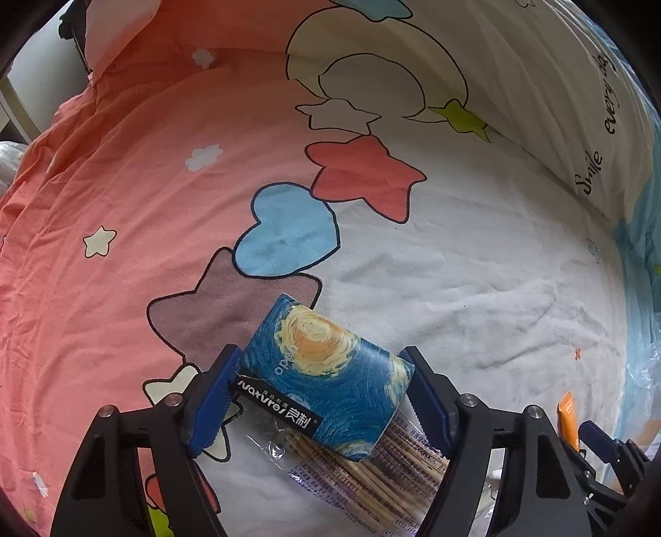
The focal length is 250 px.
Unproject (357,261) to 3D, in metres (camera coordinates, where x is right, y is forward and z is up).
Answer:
(0.020, 0.136, 0.012)

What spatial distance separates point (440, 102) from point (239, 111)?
0.198 metres

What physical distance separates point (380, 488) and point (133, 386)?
14.0 centimetres

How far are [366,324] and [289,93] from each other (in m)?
0.209

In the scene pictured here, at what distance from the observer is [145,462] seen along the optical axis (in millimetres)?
92

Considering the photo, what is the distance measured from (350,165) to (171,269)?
13.1cm

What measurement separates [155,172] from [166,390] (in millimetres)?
153

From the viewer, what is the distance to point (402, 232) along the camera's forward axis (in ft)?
0.470

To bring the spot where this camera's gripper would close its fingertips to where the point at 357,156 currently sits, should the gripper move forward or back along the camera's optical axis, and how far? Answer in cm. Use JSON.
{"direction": "forward", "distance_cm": 3.1}

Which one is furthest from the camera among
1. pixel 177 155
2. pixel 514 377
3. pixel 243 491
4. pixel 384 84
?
pixel 384 84

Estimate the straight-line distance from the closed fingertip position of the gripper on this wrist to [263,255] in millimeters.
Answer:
58

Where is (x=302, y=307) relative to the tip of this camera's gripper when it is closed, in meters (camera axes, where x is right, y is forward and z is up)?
(-0.007, -0.028, 0.025)

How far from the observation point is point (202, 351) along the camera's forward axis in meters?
0.116

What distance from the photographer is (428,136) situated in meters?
0.177

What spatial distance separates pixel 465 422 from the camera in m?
0.063

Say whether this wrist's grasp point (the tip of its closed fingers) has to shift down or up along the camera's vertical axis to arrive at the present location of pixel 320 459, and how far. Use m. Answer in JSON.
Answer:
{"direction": "down", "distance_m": 0.046}

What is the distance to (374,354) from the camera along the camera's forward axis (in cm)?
9.3

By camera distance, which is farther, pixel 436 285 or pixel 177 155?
pixel 177 155

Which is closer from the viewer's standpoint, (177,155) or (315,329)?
(315,329)

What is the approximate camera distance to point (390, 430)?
10.1 cm

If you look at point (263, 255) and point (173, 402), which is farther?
point (263, 255)

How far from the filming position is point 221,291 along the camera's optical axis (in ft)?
0.417

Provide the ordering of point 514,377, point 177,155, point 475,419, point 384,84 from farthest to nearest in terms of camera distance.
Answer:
1. point 384,84
2. point 177,155
3. point 514,377
4. point 475,419

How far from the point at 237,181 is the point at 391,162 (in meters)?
0.106

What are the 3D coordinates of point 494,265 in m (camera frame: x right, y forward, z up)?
(0.114, 0.140, 0.011)

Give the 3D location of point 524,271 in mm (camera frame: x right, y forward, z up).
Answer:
(145, 140, 8)

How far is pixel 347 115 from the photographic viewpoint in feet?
0.584
